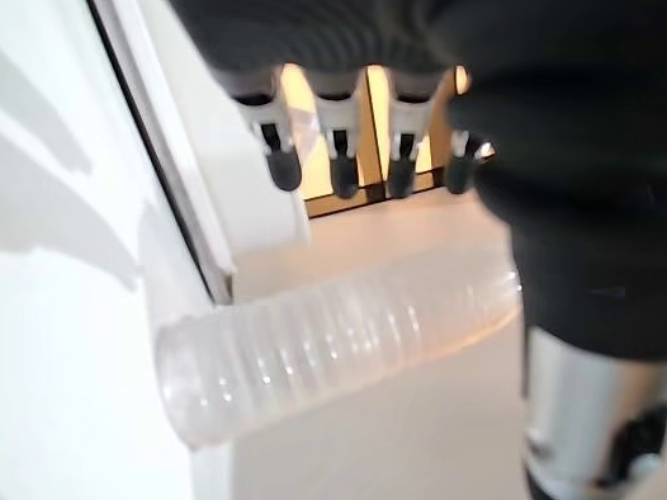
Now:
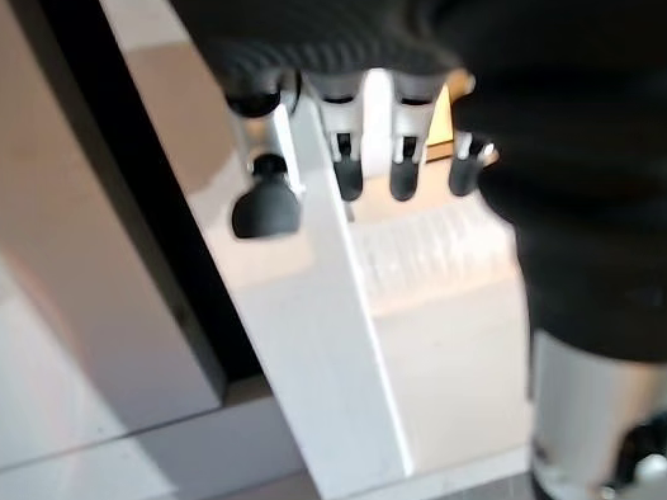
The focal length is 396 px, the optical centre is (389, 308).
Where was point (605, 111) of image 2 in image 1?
on the gripper
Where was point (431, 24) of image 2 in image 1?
on the gripper
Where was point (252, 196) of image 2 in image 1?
moved
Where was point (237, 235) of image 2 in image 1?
moved
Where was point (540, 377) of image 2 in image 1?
on the gripper
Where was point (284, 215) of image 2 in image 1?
moved
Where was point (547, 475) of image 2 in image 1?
on the gripper
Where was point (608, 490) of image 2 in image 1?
on the gripper
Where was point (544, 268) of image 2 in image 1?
on the gripper
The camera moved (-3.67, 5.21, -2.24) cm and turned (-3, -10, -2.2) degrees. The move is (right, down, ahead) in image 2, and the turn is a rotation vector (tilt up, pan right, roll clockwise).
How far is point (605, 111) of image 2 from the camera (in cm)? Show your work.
Match in image 1: it moves with the camera, so can't triangulate
Estimated depth ≈ 4.5 cm
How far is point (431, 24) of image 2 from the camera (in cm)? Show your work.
Match in image 1: it moves with the camera, so can't triangulate
Estimated depth ≈ 5.6 cm
